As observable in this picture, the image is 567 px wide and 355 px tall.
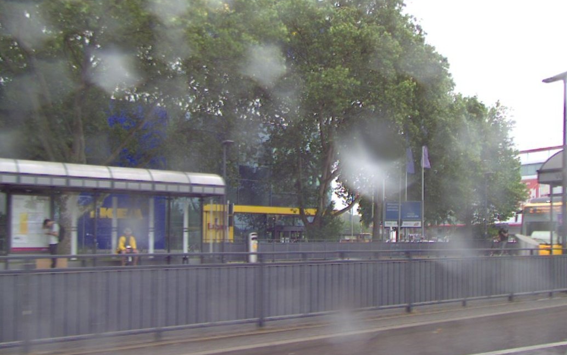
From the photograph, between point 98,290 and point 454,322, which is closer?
point 98,290

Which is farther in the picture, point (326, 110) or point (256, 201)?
point (256, 201)

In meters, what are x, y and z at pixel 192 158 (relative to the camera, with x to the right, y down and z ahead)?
(-6.30, -1.24, 37.29)

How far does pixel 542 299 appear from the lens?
9939 millimetres

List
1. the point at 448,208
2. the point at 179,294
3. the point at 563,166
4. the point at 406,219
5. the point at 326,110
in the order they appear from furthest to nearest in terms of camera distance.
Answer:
the point at 448,208 → the point at 406,219 → the point at 326,110 → the point at 563,166 → the point at 179,294

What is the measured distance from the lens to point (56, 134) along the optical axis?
29067 millimetres

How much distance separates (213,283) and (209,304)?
249 millimetres

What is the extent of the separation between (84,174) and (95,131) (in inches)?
989

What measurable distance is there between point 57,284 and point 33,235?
12.9 meters

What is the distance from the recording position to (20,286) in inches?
205

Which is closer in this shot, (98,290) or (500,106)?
(98,290)

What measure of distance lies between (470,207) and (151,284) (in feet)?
193

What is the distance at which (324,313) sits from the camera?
24.7ft

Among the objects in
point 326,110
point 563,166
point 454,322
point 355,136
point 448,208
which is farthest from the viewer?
point 448,208

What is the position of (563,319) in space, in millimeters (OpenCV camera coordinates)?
(5873, 2871, 11473)

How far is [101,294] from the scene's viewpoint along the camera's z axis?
5.65m

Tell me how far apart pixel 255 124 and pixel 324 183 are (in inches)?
296

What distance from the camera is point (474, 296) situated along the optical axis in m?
9.76

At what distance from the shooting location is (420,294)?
8689 millimetres

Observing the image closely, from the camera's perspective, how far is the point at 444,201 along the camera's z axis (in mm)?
54573

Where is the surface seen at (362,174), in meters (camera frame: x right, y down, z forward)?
(7.15, -0.27, 49.97)

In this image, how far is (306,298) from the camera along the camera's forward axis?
7.32 metres

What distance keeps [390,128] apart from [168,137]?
14.1m
